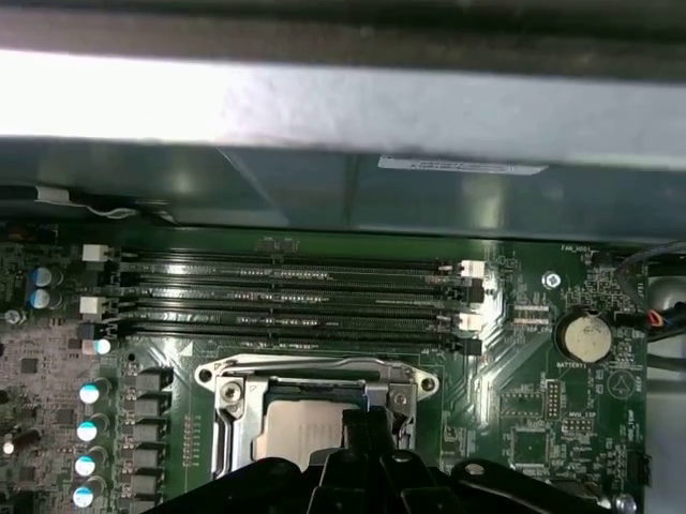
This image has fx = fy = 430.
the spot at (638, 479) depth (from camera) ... 17.7 cm
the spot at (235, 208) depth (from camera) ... 15.3 cm
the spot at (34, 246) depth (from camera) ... 17.9 cm
